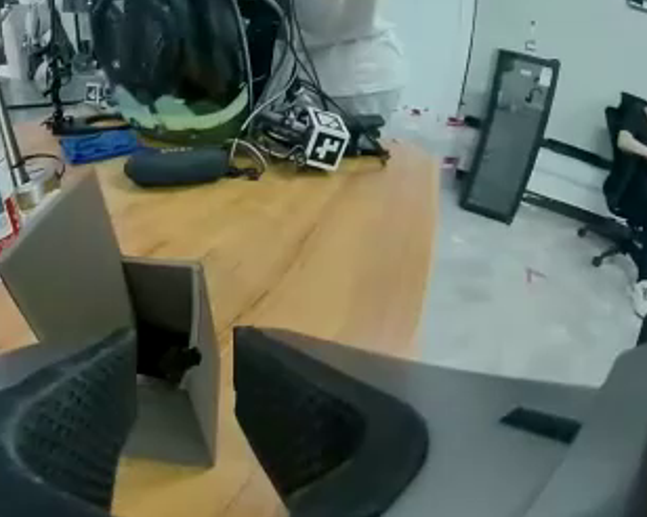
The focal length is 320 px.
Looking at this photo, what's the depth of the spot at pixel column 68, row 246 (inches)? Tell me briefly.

It's roughly 4.1 inches from the lens.

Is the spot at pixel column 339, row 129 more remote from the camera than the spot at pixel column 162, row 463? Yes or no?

Yes.

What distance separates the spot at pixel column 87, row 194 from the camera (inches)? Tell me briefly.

Maybe 4.6 inches.

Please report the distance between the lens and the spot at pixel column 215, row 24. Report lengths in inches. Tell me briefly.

Maybe 15.5 inches.

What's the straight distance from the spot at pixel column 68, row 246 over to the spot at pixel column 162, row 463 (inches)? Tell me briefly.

5.7 inches or so.

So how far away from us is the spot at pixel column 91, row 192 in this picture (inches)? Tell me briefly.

Its depth is about 4.7 inches.

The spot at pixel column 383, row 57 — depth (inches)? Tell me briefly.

Roughly 28.3 inches.

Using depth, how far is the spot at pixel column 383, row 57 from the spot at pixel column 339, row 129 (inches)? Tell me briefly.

My estimate is 15.1 inches.

